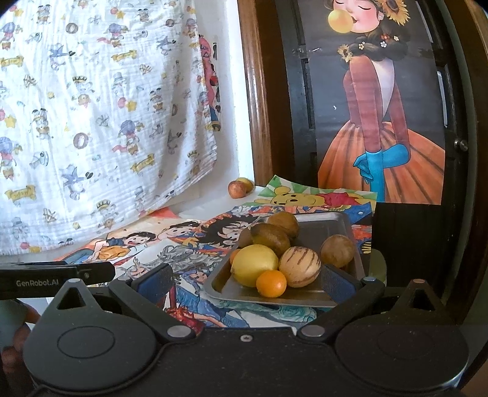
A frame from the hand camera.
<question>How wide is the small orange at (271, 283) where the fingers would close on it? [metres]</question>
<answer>0.034</answer>
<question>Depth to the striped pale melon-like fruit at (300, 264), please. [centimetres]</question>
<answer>25.5</answer>
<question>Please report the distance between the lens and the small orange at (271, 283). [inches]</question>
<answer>9.6</answer>
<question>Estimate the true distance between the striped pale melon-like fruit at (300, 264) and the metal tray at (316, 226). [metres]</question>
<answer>0.205</answer>
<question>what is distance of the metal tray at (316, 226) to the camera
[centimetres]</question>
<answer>44.3</answer>
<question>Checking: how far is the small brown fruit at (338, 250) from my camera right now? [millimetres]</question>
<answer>279</answer>
